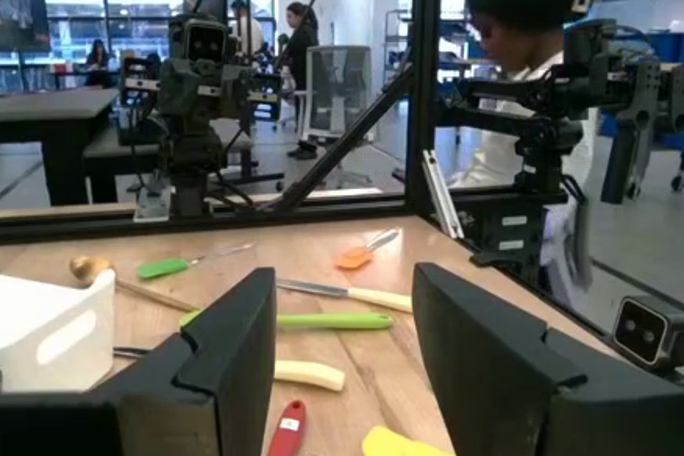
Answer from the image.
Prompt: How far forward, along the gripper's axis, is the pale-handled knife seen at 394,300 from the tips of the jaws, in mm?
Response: About 352 mm, forward only.

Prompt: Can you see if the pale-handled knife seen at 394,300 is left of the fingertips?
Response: No.

